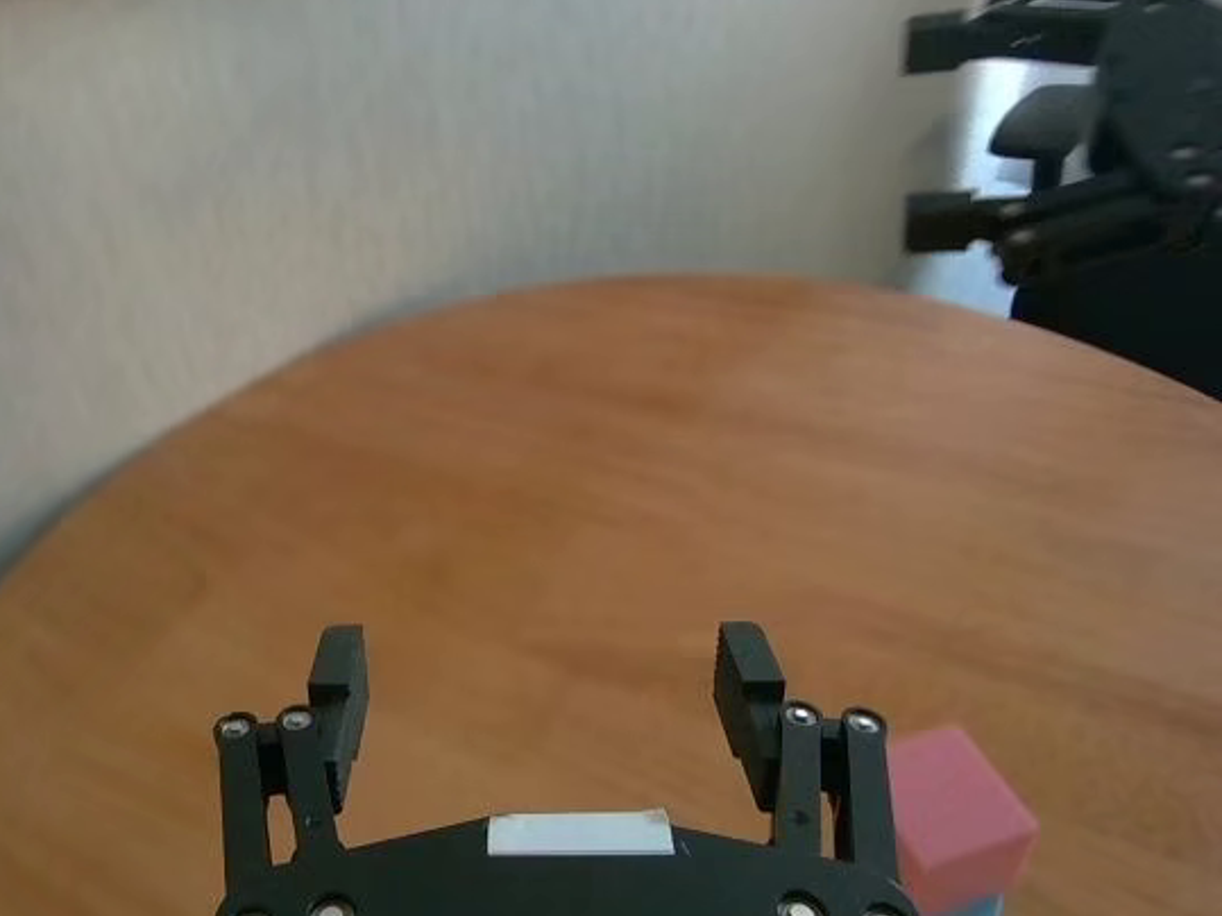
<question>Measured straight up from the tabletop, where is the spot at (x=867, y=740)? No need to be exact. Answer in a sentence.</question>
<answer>It's 15 centimeters up.</answer>
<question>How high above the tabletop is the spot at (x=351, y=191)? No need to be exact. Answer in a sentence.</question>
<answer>It's 8 centimeters up.</answer>
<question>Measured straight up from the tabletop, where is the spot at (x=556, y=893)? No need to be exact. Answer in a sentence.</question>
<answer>It's 17 centimeters up.</answer>
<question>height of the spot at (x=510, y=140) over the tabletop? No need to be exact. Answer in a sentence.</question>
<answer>It's 6 centimeters up.</answer>
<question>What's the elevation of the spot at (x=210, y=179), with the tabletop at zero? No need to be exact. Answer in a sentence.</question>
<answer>Its height is 12 centimeters.</answer>
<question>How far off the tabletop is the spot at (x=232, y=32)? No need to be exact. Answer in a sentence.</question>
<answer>Its height is 19 centimeters.</answer>
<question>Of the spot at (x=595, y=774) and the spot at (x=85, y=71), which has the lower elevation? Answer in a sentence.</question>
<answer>The spot at (x=595, y=774) is lower.</answer>
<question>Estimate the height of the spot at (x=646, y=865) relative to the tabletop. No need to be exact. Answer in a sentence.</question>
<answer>It's 17 centimeters up.</answer>
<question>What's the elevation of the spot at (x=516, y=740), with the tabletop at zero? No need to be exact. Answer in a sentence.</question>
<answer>It's 0 centimeters up.</answer>
